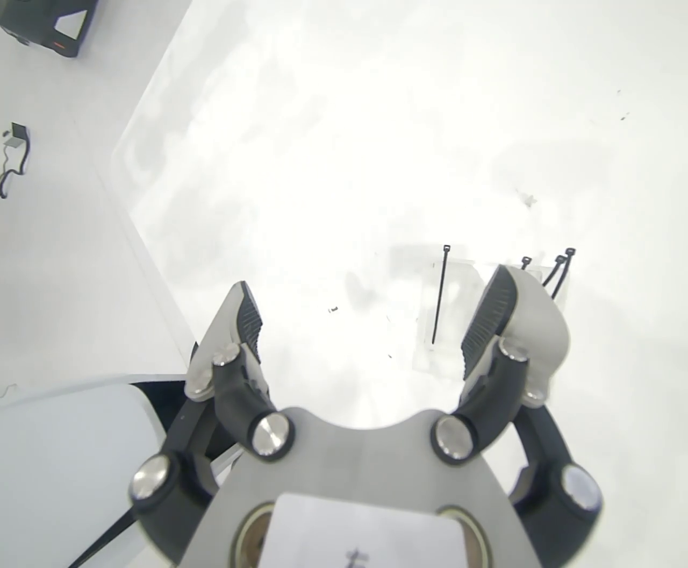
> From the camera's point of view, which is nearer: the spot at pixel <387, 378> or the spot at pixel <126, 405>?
The spot at pixel <387, 378>.
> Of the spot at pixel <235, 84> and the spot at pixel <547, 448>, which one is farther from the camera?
The spot at pixel <235, 84>.
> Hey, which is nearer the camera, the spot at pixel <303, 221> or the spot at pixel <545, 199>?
The spot at pixel <545, 199>.
